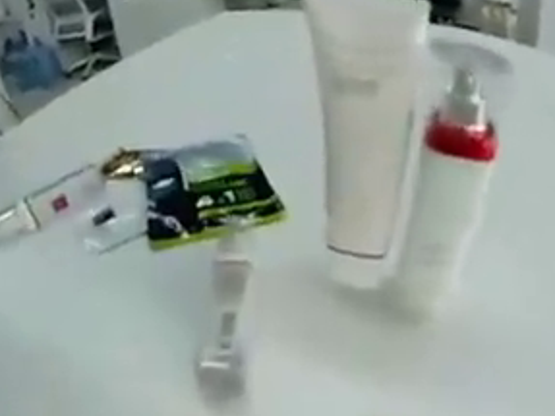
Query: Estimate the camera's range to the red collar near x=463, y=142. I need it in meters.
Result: 0.180 meters, roughly.
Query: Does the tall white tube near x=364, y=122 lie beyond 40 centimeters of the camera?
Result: No
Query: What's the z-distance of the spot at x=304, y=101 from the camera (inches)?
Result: 20.7 inches, roughly.
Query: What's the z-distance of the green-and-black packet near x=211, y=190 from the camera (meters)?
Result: The camera is 0.368 meters from the green-and-black packet near x=211, y=190.
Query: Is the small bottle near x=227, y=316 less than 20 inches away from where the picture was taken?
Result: Yes
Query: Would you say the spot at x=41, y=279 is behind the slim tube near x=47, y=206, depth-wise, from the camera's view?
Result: No
